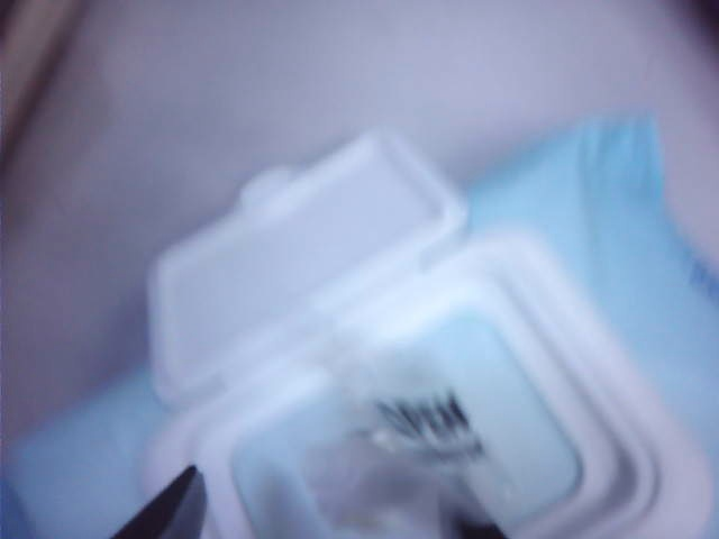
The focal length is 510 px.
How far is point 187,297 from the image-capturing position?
0.486ft

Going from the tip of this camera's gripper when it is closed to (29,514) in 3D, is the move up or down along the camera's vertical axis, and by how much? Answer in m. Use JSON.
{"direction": "down", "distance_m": 0.026}

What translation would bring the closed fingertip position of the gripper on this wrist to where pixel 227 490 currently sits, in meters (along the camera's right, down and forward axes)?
(-0.022, 0.011, 0.020)

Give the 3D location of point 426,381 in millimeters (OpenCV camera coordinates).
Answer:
(13, 26, 118)

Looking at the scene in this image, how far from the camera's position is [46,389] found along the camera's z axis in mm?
186

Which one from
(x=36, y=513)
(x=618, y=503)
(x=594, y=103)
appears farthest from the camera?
(x=594, y=103)

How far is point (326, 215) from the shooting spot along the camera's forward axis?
151mm

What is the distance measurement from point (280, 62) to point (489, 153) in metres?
0.097

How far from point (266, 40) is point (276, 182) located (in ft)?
0.260

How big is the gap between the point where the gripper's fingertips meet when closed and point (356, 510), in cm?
2.2

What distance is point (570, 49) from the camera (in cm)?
20.8

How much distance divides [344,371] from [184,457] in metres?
0.041

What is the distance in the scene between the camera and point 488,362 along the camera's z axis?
0.388ft

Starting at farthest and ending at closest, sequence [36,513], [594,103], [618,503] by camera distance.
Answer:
[594,103], [36,513], [618,503]

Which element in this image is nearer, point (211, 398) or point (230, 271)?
point (211, 398)

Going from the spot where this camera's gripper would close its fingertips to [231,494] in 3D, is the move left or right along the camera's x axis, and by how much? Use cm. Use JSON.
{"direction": "left", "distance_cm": 2.1}

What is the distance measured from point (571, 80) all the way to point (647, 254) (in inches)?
3.97

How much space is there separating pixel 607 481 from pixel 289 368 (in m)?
0.073

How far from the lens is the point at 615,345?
0.118m

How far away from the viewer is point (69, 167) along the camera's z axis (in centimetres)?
21.3

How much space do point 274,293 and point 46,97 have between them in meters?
0.168

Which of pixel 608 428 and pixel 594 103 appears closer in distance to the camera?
pixel 608 428

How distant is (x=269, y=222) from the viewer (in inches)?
6.14

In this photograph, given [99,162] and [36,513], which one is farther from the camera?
[99,162]

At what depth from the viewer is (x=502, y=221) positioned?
13.1 cm

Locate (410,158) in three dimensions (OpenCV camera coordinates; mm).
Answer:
(13, -35, 159)

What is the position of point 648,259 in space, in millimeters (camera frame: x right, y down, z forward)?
(72, -3, 132)
